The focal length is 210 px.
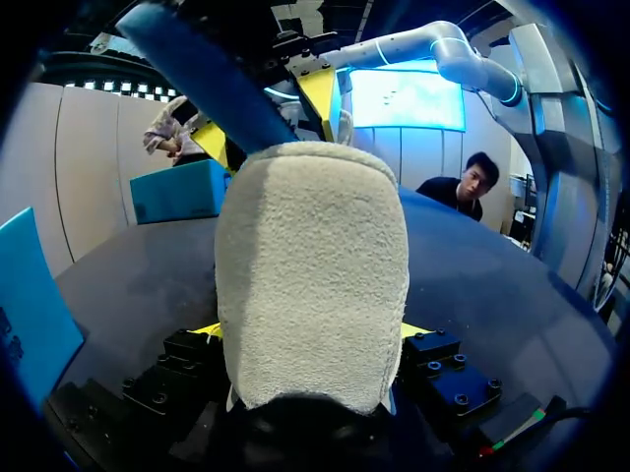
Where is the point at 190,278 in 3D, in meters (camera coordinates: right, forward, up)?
(-0.147, 0.217, -0.046)

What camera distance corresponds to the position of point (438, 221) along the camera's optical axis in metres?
0.40

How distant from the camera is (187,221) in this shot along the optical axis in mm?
446

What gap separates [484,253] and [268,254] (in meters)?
0.35

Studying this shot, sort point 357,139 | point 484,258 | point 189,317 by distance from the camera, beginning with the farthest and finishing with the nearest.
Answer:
1. point 357,139
2. point 484,258
3. point 189,317

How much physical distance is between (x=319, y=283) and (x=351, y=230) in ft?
0.05

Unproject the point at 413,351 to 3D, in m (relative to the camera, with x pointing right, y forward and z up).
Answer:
(0.036, 0.061, -0.040)

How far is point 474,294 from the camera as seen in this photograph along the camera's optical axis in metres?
0.17

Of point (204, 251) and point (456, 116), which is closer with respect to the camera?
point (204, 251)

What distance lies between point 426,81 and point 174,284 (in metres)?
1.96

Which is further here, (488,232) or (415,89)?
(415,89)

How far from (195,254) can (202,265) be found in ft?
0.16

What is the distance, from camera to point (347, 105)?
182.5 centimetres

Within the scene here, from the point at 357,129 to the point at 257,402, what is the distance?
2269 millimetres

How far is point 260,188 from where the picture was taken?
0.06m

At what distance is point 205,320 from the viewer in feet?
0.51

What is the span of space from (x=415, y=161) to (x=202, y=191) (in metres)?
2.17

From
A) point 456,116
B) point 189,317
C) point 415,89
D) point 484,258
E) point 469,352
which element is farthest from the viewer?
point 415,89

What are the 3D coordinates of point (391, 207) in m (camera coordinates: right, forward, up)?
(0.023, 0.057, 0.010)

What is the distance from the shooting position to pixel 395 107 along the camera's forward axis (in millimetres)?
1416

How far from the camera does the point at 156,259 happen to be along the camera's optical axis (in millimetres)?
265

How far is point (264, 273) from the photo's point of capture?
0.176 feet
